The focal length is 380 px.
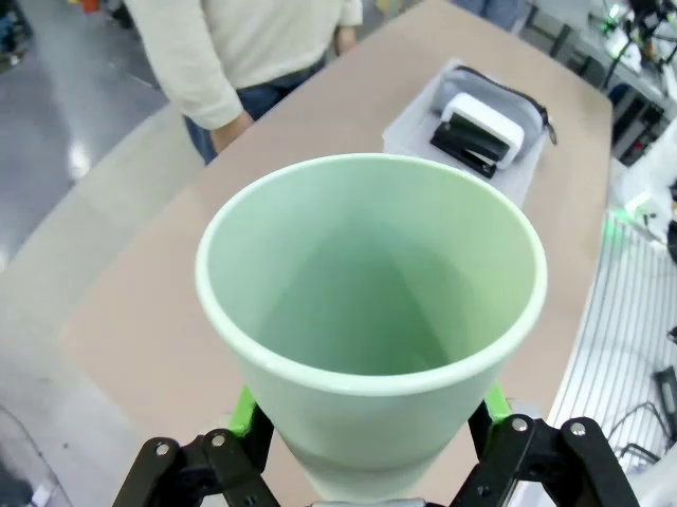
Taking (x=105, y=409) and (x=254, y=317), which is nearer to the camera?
(x=254, y=317)

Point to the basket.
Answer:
(418,127)

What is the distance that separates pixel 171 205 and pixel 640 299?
983mm

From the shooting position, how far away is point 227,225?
0.311ft

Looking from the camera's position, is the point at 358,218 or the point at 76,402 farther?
the point at 76,402

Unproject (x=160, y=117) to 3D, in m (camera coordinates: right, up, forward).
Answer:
(-1.019, 0.849, 1.807)

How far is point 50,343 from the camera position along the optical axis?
122.5 centimetres

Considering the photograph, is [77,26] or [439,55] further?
[77,26]

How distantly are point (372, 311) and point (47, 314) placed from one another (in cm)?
171.1

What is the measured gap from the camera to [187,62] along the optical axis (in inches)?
18.34

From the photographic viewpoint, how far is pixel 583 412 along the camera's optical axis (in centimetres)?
59.2

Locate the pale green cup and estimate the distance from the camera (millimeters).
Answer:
(371, 316), 152 millimeters

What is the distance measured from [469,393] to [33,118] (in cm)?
282.8

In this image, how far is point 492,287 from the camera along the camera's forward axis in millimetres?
108

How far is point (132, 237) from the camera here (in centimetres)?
148.0

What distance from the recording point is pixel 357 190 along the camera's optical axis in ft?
0.382

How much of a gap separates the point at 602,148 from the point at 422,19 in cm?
54.1

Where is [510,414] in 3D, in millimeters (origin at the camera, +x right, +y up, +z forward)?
(50, -43, 103)

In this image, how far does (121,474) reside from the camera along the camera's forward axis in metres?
1.101
